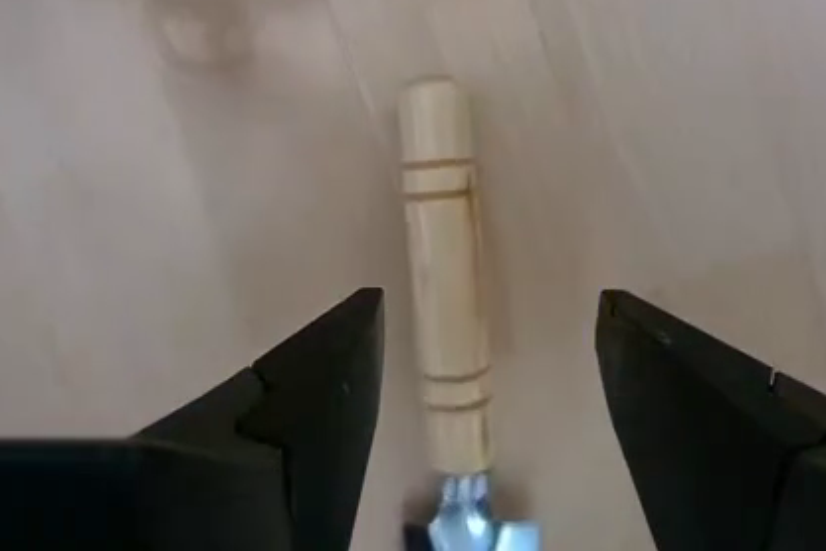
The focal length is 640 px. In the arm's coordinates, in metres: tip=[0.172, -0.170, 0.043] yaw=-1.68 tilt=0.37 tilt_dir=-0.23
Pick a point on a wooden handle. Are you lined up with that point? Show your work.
Wooden handle: pixel (438, 175)
Going straight down, the gripper lands at: (463, 285)
Gap right in the image ≈ -0.006 m
Gap up in the image ≈ 0.027 m
Image right, in the arm's axes = (cos(yaw), sin(yaw)) = (cos(-1.68), sin(-1.68)) = (-0.109, -0.994)
Image up, in the arm's axes = (-sin(yaw), cos(yaw)) = (0.994, -0.109)
Move = gap right × image right + gap up × image up = -0.006 × (-0.109, -0.994) + 0.027 × (0.994, -0.109) = (0.027, 0.003) m
New position = tip + move = (0.172, -0.170) + (0.027, 0.003) = (0.199, -0.167) m
Distance to move = √(0.027² + 0.003²) = 0.027 m
Lined up (within 0.02 m)? 0.027 ≥ 0.02, so no
